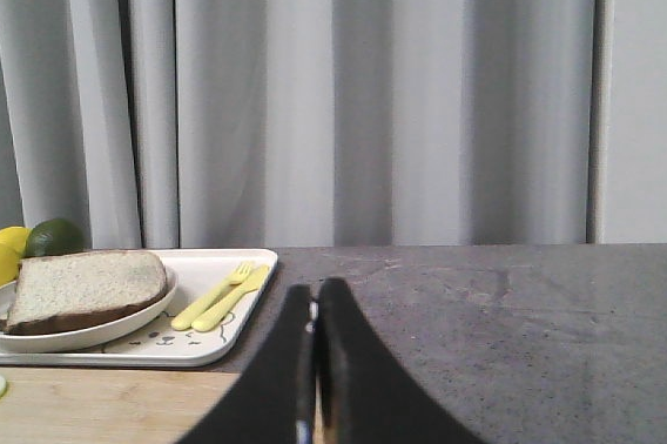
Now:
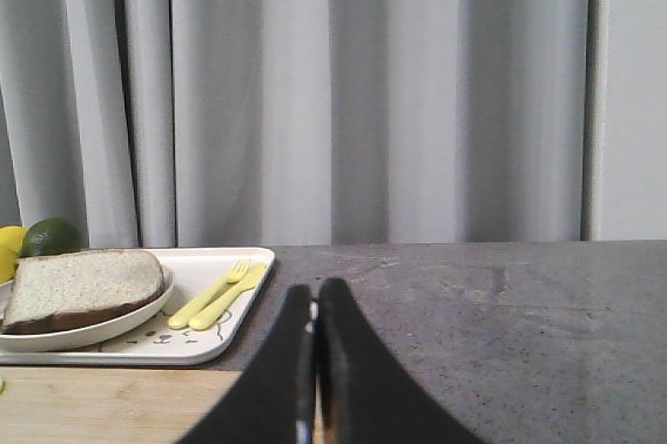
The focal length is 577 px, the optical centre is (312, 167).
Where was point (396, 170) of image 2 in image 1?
[399, 172]
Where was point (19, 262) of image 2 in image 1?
[22, 262]
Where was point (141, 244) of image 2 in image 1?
[144, 245]
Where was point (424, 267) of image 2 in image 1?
[427, 269]
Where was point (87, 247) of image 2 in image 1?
[90, 247]
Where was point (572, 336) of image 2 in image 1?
[576, 340]
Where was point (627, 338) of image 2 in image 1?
[632, 342]
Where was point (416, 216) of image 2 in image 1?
[419, 218]
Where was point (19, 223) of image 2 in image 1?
[22, 224]
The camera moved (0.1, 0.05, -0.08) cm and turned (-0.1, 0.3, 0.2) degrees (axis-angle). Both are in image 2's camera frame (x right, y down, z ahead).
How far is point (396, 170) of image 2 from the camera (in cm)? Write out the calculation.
Match in image 1: (399, 172)
Lens distortion: small
With the camera's turn undone = (399, 172) rotated by (0.1, -0.3, -0.2) degrees = (396, 171)
Disparity in y = 171 - 170 = 1 px, too small to triangulate
Depth by eye ≈ 79.6 cm
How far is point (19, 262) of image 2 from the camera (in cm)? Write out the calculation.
Match in image 1: (22, 262)
Lens distortion: small
With the camera's turn undone = (22, 262) rotated by (0.1, -0.3, -0.2) degrees = (19, 262)
Disparity in x = 19 - 19 = 0 px, too small to triangulate
Depth by eye ≈ 58.9 cm
